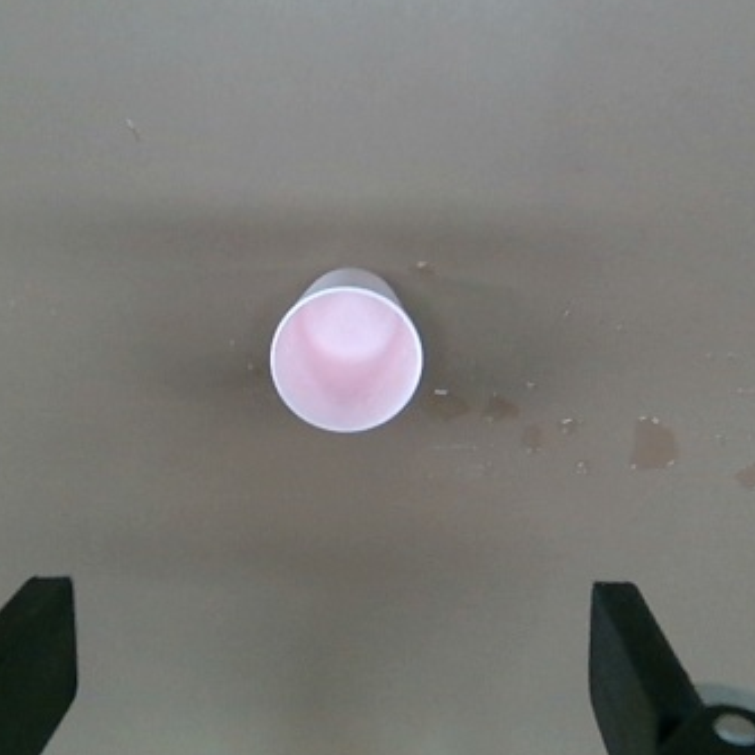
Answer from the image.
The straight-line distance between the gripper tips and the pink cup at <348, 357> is 35.5 cm.
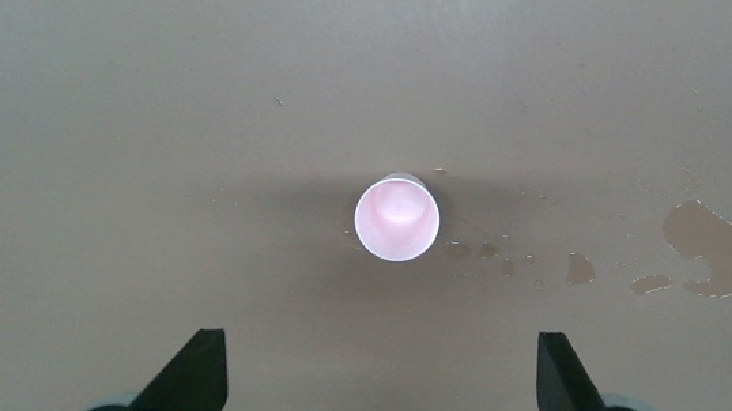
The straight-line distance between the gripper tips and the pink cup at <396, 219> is 38.7 cm.
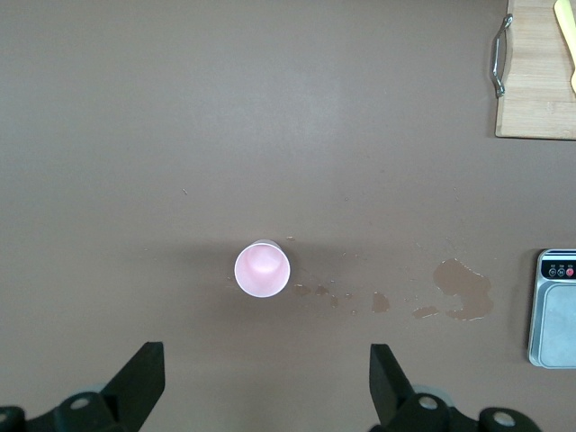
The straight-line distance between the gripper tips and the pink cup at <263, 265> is 39.4 cm.
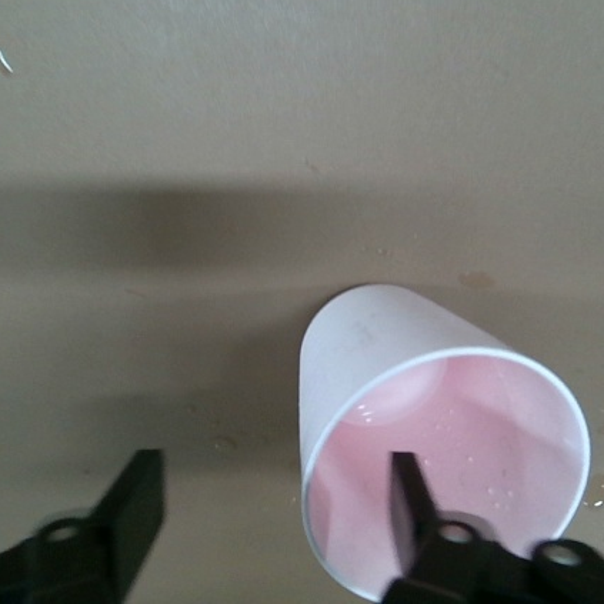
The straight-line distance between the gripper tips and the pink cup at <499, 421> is 7.4 cm.
